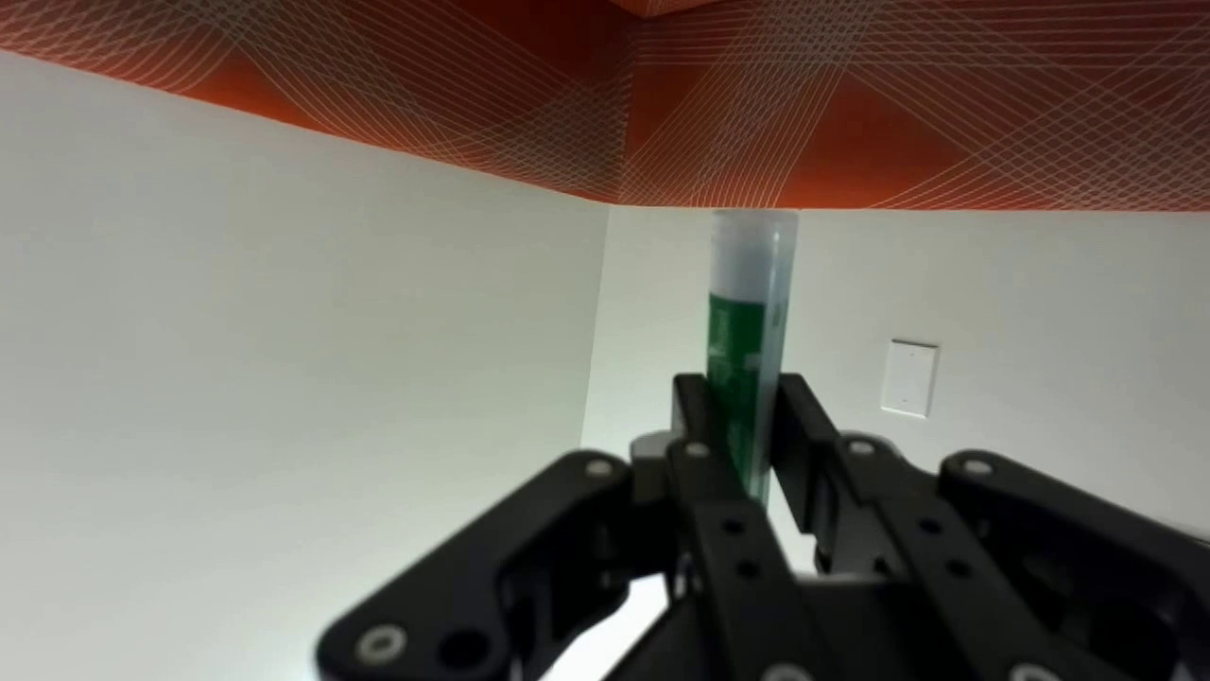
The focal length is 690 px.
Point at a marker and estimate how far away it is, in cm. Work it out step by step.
Pixel: (740, 326)
Endpoints: (706, 353), (782, 359)
Apparent size = sqrt((782 - 706)**2 + (359 - 353)**2) = 76 px
Real size ~ 1.7 cm
Depth = focal length * real size / apparent size = 690 * 1.7 / 76 = 15.4 cm
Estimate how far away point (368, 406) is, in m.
1.259
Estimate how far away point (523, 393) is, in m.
1.561
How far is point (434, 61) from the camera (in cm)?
102.5
